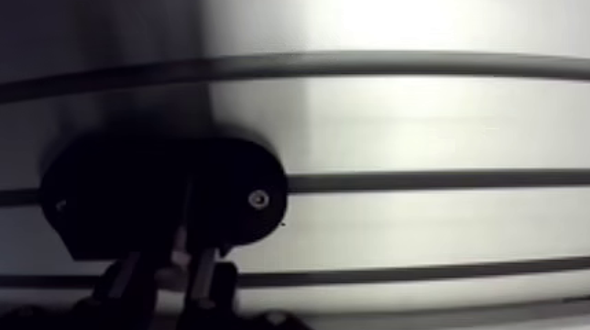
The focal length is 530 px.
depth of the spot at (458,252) Around 22.9 cm.
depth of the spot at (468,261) Around 23.2 cm.
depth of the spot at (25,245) Around 22.5 cm.
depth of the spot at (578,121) Around 19.8 cm.
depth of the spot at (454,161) Around 20.7 cm.
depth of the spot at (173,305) Around 24.5 cm.
